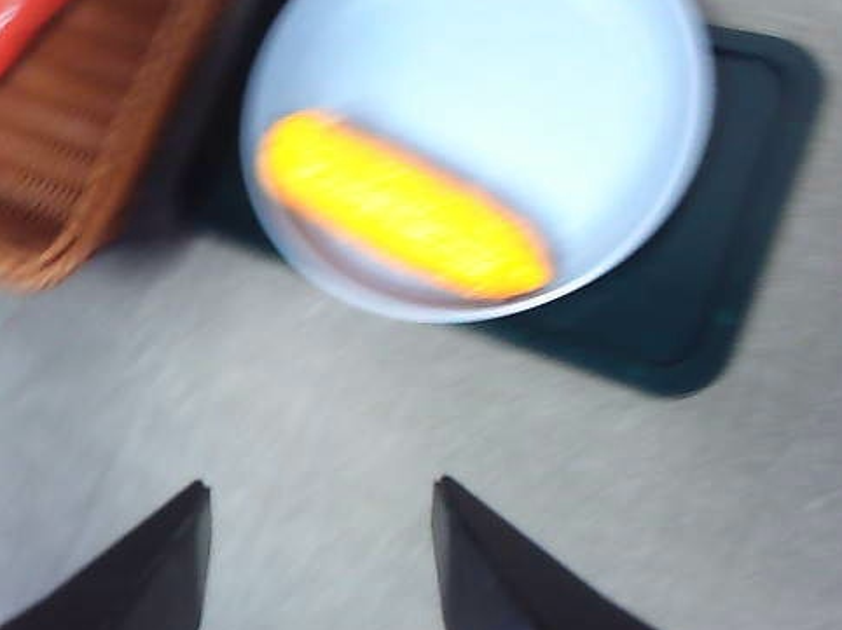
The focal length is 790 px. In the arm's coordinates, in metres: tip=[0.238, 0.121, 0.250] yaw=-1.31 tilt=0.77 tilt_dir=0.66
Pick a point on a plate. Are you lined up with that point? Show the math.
Plate: pixel (516, 41)
Going straight down, the gripper lands at: (511, 551)
Offset right in the picture ≈ 0.020 m
Offset up in the picture ≈ 0.232 m
Picture right, in the arm's axes = (cos(yaw), sin(yaw)) = (cos(-1.31), sin(-1.31)) = (0.258, -0.966)
Picture up, in the arm's axes = (-sin(yaw), cos(yaw)) = (0.966, 0.258)
Move = offset right · picture right + offset up · picture up = 0.020 · (0.258, -0.966) + 0.232 · (0.966, 0.258) = (0.229, 0.041) m
Goal = tip + move = (0.238, 0.121) + (0.229, 0.041) = (0.467, 0.162) m
Length of the move = √(0.229² + 0.041²) = 0.233 m
Lined up (within 0.02 m)? 0.233 ≥ 0.02, so no
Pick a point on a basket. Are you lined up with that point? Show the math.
Basket: pixel (11, 143)
Going straight down, the gripper lands at: (511, 551)
Offset right in the picture ≈ -0.255 m
Offset up in the picture ≈ 0.219 m
Picture right, in the arm's axes = (cos(yaw), sin(yaw)) = (cos(-1.31), sin(-1.31)) = (0.258, -0.966)
Picture up, in the arm's axes = (-sin(yaw), cos(yaw)) = (0.966, 0.258)
Move = offset right · picture right + offset up · picture up = -0.255 · (0.258, -0.966) + 0.219 · (0.966, 0.258) = (0.146, 0.303) m
Goal = tip + move = (0.238, 0.121) + (0.146, 0.303) = (0.384, 0.424) m
Length of the move = √(0.146² + 0.303²) = 0.336 m
Lined up (within 0.02 m)? 0.336 ≥ 0.02, so no
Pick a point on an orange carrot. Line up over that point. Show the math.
Orange carrot: pixel (0, 13)
Going straight down, the gripper lands at: (511, 551)
Offset right in the picture ≈ -0.243 m
Offset up in the picture ≈ 0.277 m
Picture right, in the arm's axes = (cos(yaw), sin(yaw)) = (cos(-1.31), sin(-1.31)) = (0.258, -0.966)
Picture up, in the arm's axes = (-sin(yaw), cos(yaw)) = (0.966, 0.258)
Move = offset right · picture right + offset up · picture up = -0.243 · (0.258, -0.966) + 0.277 · (0.966, 0.258) = (0.205, 0.306) m
Goal = tip + move = (0.238, 0.121) + (0.205, 0.306) = (0.443, 0.427) m
Length of the move = √(0.205² + 0.306²) = 0.368 m
Already lined up (within 0.02 m)? 0.368 ≥ 0.02, so no
